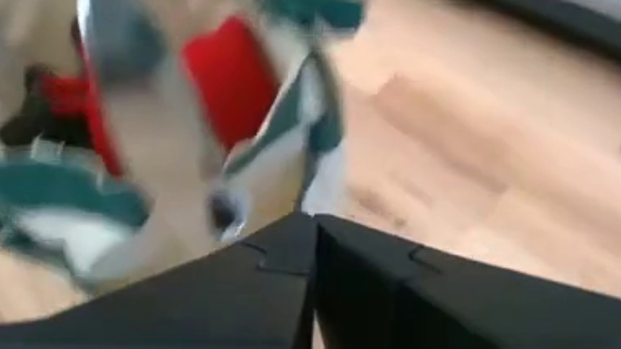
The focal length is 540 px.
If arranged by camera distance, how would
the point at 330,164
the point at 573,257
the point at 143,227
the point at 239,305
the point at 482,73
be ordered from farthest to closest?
the point at 482,73 > the point at 573,257 > the point at 330,164 > the point at 143,227 > the point at 239,305

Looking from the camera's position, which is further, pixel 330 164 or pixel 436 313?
pixel 330 164

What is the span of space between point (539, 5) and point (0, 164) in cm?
29.6

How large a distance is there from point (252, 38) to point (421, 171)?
120 millimetres

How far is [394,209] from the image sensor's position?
27.5 cm

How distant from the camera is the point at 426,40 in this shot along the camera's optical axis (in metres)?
0.332

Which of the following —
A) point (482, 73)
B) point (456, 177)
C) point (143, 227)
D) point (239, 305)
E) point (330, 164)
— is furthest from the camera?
point (482, 73)

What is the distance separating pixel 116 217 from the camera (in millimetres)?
138

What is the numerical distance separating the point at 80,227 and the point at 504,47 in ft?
0.869

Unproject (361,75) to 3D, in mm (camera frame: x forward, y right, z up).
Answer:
(325, 30, 60)

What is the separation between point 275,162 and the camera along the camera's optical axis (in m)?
0.164

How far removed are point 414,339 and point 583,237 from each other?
219mm

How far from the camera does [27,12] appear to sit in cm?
24.0

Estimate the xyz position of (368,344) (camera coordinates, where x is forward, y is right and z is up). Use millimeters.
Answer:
(78, 8, -24)

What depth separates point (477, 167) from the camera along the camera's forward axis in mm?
280

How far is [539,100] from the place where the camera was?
296mm

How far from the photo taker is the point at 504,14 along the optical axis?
1.089 feet

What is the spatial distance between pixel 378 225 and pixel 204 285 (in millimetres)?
215

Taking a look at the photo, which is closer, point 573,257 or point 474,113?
point 573,257

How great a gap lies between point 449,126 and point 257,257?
240 mm

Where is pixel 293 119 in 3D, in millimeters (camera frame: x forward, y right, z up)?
(161, -5, 16)

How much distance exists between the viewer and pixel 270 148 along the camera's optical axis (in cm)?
16.1

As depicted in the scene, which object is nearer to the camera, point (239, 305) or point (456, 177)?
point (239, 305)
